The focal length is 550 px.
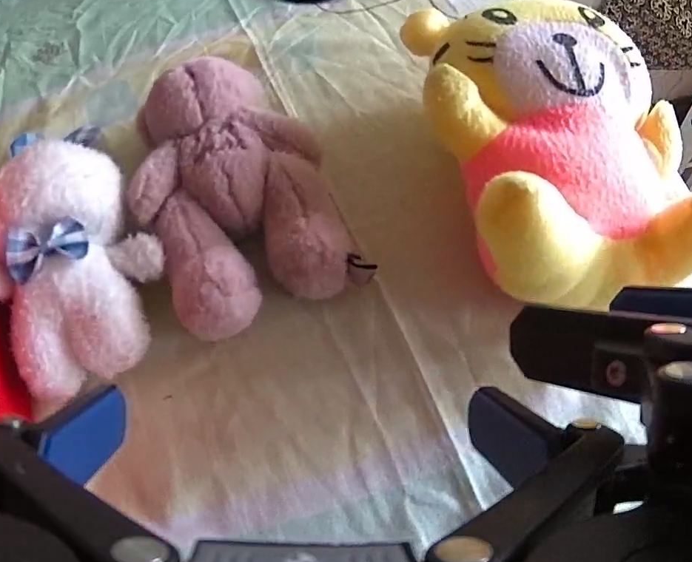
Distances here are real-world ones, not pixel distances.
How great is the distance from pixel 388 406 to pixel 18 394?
0.177 m

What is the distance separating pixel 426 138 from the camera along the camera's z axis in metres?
0.307

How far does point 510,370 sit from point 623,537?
0.611 feet

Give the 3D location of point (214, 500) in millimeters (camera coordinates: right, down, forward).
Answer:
(-55, 95, 220)

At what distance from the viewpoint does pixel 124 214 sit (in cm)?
25.1

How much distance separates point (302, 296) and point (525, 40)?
0.160m

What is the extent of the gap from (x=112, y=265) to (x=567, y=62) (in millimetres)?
234

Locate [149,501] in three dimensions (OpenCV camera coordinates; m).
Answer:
(-0.085, 0.099, 0.219)

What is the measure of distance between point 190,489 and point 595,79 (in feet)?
0.858

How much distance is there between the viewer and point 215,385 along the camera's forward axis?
0.244m

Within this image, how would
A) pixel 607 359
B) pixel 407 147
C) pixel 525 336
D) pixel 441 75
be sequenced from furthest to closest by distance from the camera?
pixel 407 147
pixel 441 75
pixel 525 336
pixel 607 359

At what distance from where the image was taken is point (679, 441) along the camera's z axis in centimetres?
6.6

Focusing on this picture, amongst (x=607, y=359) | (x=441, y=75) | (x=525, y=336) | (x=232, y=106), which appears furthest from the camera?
(x=232, y=106)

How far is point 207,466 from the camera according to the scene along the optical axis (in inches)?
8.93

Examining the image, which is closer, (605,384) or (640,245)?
(605,384)

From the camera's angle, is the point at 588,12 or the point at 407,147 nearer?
the point at 588,12

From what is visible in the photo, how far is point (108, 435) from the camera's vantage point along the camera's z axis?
12.3cm

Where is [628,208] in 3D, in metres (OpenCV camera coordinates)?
(0.118, -0.029, 0.207)

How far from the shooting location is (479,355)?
0.810 feet

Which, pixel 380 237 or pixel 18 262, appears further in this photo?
pixel 380 237

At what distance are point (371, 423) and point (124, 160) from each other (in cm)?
20.7

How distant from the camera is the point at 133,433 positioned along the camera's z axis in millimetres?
234

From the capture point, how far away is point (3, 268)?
0.728ft
